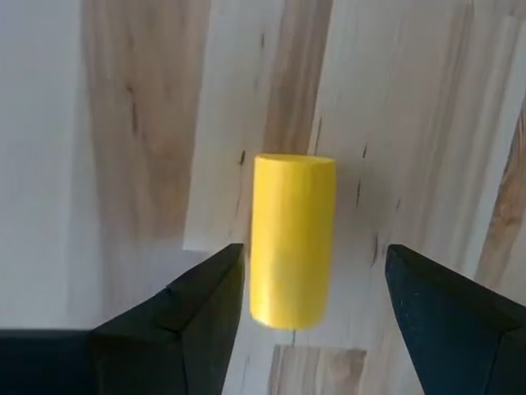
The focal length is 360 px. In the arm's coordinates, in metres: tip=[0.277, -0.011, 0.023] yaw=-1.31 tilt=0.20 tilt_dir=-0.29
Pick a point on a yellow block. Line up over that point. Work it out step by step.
Yellow block: pixel (292, 238)
Going straight down, the gripper lands at: (314, 248)
Error right in the image ~ -0.008 m
Error up in the image ~ 0.004 m
Image right, in the arm's axes = (cos(yaw), sin(yaw)) = (cos(-1.31), sin(-1.31)) = (0.258, -0.966)
Image up, in the arm's axes = (-sin(yaw), cos(yaw)) = (0.966, 0.258)
Move = error right * image right + error up * image up = -0.008 * (0.258, -0.966) + 0.004 * (0.966, 0.258) = (0.002, 0.009) m
New position = tip + move = (0.277, -0.011) + (0.002, 0.009) = (0.279, -0.002) m
Length of the move = sqrt(0.002**2 + 0.009**2) = 0.009 m
Lined up already (within 0.02 m)? 0.009 < 0.02, so yes
